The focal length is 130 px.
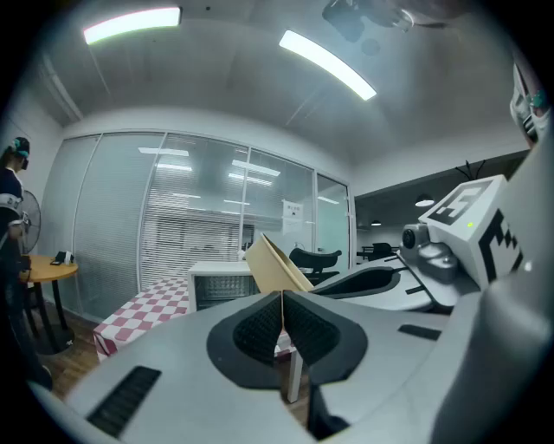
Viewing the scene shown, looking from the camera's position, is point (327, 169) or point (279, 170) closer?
point (279, 170)

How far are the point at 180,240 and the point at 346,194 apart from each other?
274.5 centimetres

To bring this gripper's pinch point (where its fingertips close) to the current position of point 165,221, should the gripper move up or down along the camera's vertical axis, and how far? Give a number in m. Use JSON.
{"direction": "up", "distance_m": 0.067}

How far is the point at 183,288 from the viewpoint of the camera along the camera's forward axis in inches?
33.47

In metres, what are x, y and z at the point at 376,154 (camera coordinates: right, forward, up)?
(1.890, 2.004, 1.316)

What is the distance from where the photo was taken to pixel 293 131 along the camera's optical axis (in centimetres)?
194.6

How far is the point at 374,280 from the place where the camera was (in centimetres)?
11.0

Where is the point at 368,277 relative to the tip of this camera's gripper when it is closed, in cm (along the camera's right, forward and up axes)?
(8.6, 0.5, -0.3)

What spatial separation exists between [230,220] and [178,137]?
4.121 feet

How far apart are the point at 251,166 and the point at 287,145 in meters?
0.75

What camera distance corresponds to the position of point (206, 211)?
129.8 cm

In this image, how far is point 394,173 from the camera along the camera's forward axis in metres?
1.72

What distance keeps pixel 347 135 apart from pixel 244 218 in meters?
2.72

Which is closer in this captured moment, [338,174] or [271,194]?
[271,194]

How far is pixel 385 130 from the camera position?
1763 millimetres

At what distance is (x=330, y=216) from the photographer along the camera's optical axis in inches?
81.85

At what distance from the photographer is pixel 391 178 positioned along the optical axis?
1757 mm

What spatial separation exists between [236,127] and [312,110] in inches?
50.47

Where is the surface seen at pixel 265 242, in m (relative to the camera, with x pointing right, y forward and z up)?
(-0.019, 0.192, -0.029)

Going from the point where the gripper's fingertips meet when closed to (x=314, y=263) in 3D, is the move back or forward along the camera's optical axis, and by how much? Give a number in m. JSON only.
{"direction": "forward", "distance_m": 0.655}

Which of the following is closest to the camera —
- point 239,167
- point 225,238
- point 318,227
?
point 225,238

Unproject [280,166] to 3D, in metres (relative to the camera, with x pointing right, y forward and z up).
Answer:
(0.039, 1.756, 0.804)

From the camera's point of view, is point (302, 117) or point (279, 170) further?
point (302, 117)

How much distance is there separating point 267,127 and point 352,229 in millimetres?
2268

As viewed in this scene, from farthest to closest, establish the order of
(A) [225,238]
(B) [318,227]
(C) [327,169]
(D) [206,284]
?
(C) [327,169], (B) [318,227], (A) [225,238], (D) [206,284]

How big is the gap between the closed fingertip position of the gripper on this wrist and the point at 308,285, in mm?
148

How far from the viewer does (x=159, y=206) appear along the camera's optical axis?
1.08m
